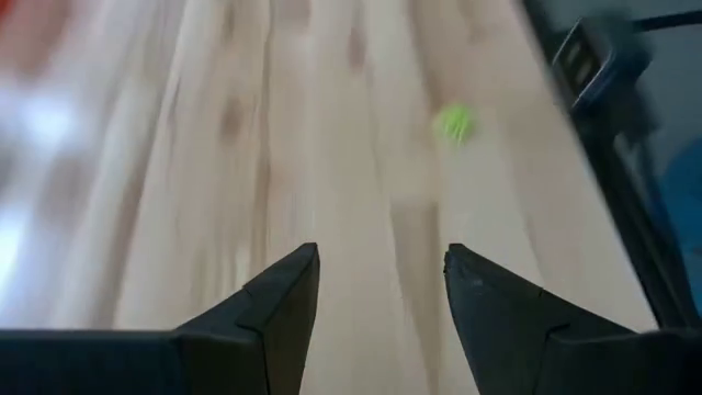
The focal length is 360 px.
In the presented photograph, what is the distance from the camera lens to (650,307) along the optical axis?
19.3 centimetres

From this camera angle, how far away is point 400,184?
9.61 inches

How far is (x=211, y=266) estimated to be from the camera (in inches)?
9.19

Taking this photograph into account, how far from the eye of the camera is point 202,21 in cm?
34.9

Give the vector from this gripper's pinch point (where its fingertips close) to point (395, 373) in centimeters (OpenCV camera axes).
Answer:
(1.3, 7.5, 8.4)

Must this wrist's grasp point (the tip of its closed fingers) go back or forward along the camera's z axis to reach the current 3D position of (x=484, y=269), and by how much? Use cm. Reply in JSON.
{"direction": "back", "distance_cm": 2.4}

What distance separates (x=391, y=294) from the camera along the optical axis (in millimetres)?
212

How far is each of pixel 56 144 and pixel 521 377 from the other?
37.4cm

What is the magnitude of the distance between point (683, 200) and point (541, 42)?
0.510 feet

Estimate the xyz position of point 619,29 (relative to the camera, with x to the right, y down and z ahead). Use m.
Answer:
(0.160, -0.103, 0.212)

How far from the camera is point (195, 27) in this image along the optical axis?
34.6 cm

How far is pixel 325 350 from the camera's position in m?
0.202

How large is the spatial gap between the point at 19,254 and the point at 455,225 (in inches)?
12.14

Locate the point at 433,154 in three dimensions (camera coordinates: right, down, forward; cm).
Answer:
(5.7, -3.3, 25.2)

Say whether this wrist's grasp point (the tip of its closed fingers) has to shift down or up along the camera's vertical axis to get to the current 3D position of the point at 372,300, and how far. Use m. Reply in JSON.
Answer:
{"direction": "down", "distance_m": 0.040}

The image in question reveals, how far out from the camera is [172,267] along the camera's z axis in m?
0.236

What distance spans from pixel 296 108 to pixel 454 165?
0.132 meters

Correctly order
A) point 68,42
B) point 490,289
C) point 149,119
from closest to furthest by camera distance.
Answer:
point 490,289 → point 149,119 → point 68,42

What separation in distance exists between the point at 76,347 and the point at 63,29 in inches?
18.76

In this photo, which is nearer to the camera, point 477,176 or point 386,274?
point 386,274

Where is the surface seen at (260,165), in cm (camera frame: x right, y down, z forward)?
(-6.9, -2.6, 26.4)

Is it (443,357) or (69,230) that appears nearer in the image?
(443,357)

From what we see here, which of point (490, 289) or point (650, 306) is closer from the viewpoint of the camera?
point (490, 289)

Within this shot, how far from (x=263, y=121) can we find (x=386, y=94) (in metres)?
0.100

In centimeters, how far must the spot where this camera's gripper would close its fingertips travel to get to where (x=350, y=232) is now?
12.4

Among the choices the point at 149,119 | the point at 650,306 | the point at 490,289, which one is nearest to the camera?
the point at 490,289

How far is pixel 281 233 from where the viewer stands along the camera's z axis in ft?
0.782
